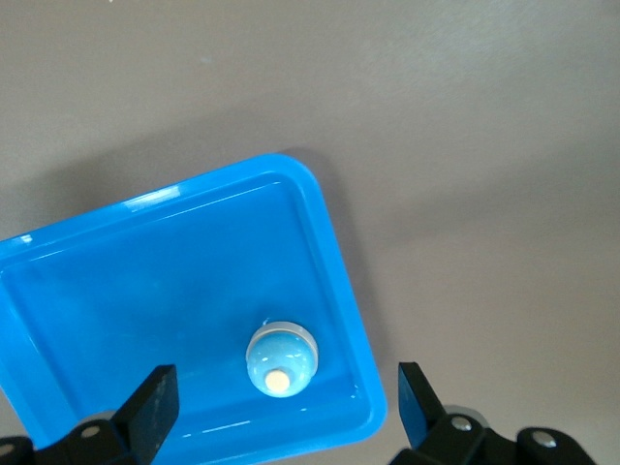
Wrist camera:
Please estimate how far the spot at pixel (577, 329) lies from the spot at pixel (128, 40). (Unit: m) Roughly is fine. 0.44 metres
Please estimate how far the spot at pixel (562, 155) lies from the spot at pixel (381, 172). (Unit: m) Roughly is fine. 0.14 metres
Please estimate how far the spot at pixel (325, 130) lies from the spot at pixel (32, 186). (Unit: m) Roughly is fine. 0.26 metres
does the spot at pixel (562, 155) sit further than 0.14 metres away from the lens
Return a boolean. True
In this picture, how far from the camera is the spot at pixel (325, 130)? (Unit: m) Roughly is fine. 0.29 metres
